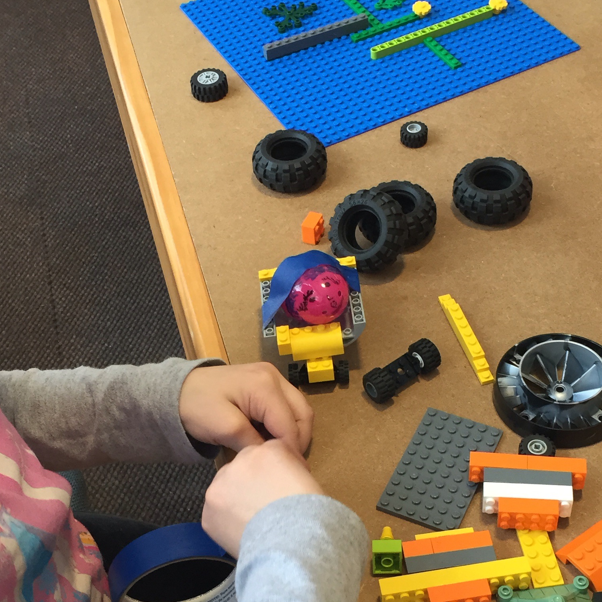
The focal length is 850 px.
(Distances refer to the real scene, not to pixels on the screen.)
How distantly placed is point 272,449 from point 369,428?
0.11m

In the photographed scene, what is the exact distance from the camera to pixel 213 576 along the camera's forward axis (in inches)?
28.8

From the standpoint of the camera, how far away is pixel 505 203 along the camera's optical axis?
0.82m

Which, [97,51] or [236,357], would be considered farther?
[97,51]

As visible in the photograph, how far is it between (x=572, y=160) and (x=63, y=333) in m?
1.16

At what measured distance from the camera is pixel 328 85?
1.00 metres

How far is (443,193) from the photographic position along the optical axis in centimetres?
87

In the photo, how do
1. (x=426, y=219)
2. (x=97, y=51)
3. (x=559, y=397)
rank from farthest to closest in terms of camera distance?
(x=97, y=51) > (x=426, y=219) > (x=559, y=397)

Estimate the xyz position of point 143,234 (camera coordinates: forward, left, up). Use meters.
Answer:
(1.92, 0.35, 0.15)

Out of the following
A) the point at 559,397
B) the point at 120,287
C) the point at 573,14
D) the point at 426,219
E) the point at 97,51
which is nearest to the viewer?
the point at 559,397

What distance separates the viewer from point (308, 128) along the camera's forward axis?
3.11 ft

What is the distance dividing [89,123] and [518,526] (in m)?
1.83

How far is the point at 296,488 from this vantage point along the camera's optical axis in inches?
22.6

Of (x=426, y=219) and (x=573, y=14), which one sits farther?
(x=573, y=14)

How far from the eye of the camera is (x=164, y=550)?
0.71 metres

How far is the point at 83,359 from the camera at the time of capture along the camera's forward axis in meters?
1.68

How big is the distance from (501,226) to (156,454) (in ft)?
1.30

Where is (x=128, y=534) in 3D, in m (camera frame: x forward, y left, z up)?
(0.86, 0.18, -0.24)

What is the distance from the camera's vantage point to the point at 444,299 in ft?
2.54

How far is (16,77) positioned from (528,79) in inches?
67.4

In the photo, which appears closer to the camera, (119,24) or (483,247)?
(483,247)

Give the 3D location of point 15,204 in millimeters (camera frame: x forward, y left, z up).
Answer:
(2016, 671, 226)

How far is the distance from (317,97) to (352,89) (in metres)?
0.04
